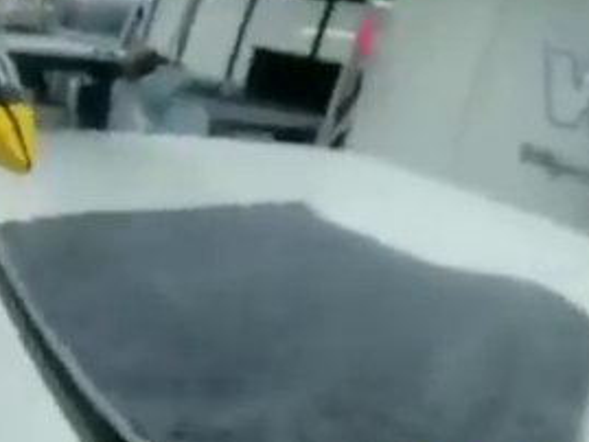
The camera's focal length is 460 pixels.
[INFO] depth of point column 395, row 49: 2.91 metres
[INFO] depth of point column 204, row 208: 0.45 metres
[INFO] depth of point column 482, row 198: 1.07 metres
